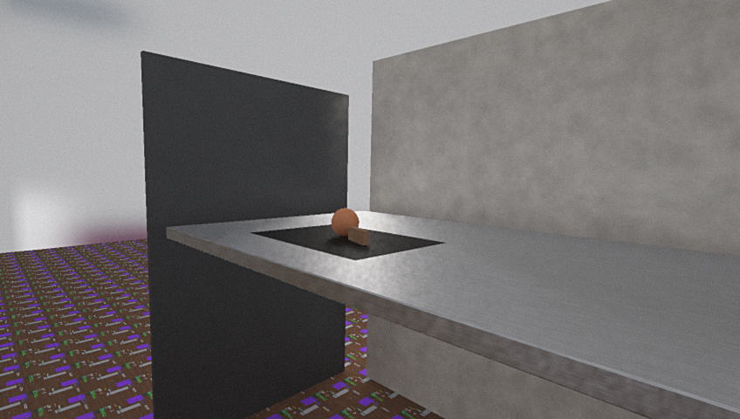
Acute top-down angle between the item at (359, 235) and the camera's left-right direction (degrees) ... 63
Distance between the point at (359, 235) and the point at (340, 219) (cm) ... 9
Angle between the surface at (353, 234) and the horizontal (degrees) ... 90
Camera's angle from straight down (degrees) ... 84
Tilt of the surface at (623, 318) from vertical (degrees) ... 90
